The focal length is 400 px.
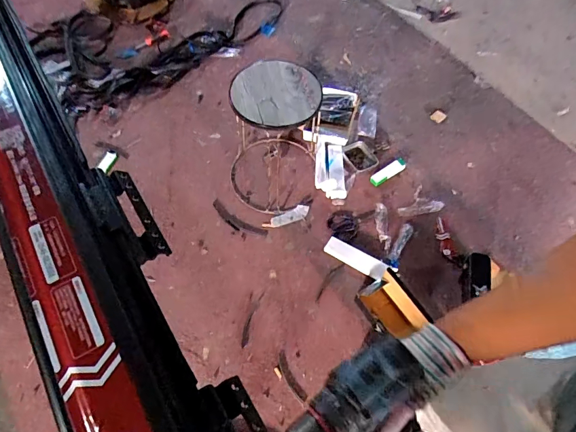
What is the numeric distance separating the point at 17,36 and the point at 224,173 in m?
1.053

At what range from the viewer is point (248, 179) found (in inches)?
64.62

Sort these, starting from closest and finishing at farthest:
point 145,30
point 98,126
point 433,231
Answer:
point 433,231 < point 98,126 < point 145,30

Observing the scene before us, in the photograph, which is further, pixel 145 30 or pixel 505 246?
pixel 145 30

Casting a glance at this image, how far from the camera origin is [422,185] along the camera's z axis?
1.681 metres

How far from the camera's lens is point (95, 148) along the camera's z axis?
182.0 cm

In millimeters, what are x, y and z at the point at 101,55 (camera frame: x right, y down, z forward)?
(-964, -831, 2049)

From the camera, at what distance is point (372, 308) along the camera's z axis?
4.475 ft

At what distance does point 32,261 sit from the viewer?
14.61 inches

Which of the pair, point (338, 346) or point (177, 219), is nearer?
point (338, 346)

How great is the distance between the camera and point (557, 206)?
64.76 inches

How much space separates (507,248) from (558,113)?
37.68 inches

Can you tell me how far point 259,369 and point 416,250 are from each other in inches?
28.30

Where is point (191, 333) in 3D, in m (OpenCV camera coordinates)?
(-0.327, 0.398, 1.340)

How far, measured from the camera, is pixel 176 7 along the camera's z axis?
2550 mm

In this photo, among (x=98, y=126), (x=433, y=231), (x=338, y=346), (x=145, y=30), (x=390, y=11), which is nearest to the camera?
(x=338, y=346)

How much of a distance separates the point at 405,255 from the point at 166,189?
105.9cm

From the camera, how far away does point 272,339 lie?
131.3 cm

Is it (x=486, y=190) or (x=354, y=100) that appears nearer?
(x=486, y=190)

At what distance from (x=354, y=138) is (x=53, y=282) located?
1591 mm

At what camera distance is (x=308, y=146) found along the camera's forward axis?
1802 millimetres

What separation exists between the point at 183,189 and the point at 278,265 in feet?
1.792

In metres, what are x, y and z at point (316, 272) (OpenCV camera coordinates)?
(0.105, 0.203, 1.436)
